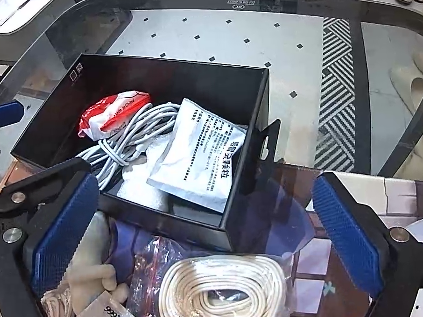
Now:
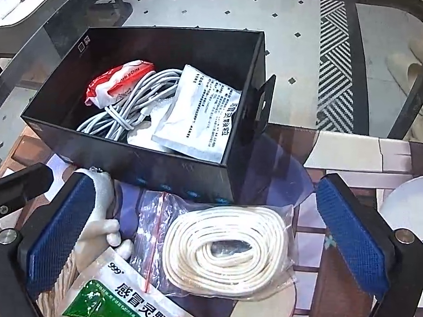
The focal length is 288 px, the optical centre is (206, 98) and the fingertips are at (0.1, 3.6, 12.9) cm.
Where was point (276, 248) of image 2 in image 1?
[274, 298]
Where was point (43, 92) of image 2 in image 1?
[36, 122]
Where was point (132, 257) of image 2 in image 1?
[128, 300]
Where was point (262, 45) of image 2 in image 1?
[267, 84]
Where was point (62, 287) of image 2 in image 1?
out of view
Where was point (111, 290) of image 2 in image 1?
out of view
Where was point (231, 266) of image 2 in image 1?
[228, 314]
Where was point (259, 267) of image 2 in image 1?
[257, 316]
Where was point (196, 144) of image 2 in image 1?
[194, 187]
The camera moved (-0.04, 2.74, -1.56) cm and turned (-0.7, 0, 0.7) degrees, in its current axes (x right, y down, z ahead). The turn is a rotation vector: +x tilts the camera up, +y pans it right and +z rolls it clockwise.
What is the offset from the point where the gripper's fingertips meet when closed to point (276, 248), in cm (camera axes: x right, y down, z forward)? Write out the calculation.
Match in image 1: (274, 298)
Lens distortion: too large to triangulate
Depth by eye ≈ 16.1 cm
Right of the camera ≈ 4.4 cm
Down from the camera ≈ 9.5 cm
Offset = (right, down, depth) − fingertips = (4.4, 9.5, 16.1) − (0.1, 3.6, 12.9) = (4.3, 5.9, 3.2) cm
Between the fingers? no
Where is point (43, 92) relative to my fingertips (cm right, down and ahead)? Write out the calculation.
Match in image 1: (36, 122)
Lens distortion: too large to triangulate
Depth by eye ≈ 21.9 cm
Right of the camera ≈ -14.1 cm
Down from the camera ≈ -0.5 cm
Offset = (right, down, depth) − fingertips = (-14.1, -0.5, 21.9) − (0.1, 3.6, 12.9) = (-14.2, -4.1, 9.0) cm
Between the fingers? no
